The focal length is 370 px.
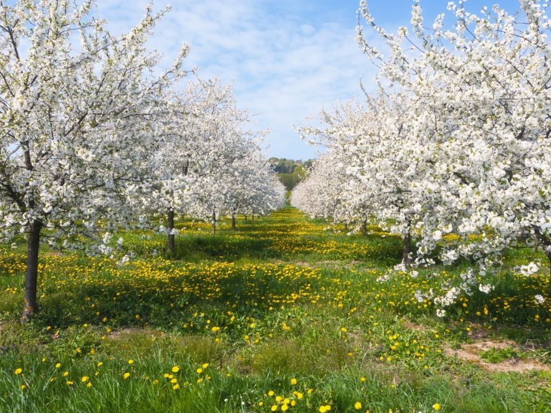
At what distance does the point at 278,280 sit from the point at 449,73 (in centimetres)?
653

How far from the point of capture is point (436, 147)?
578cm

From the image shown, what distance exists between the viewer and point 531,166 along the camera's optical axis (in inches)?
199

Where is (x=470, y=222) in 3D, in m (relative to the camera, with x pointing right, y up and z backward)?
(2.79, -0.23, -5.14)

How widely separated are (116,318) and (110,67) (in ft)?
17.0

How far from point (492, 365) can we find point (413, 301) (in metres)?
2.41

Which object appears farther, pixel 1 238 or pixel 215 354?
pixel 1 238

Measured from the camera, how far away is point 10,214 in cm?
720

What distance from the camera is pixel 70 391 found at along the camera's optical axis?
167 inches

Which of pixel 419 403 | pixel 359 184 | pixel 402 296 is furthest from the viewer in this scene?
pixel 359 184

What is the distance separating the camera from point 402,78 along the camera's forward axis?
6516 mm

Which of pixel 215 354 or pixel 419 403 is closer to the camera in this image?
pixel 419 403

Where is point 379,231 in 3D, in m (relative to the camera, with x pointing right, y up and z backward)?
(7.85, -1.87, -27.44)

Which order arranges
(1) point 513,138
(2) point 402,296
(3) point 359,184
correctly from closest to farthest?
(1) point 513,138
(2) point 402,296
(3) point 359,184

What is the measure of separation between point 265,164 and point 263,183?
741 centimetres

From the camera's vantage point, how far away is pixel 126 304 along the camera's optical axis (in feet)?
28.4

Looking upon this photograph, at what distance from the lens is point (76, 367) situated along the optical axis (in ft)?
16.2

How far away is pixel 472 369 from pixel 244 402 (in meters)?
3.74

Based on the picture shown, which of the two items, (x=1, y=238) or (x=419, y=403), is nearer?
(x=419, y=403)

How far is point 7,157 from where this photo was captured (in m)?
7.02

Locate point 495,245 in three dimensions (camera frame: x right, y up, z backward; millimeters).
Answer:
(3344, -596, -5477)

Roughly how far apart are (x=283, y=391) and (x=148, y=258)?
36.7ft

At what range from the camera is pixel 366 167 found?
21.3 feet
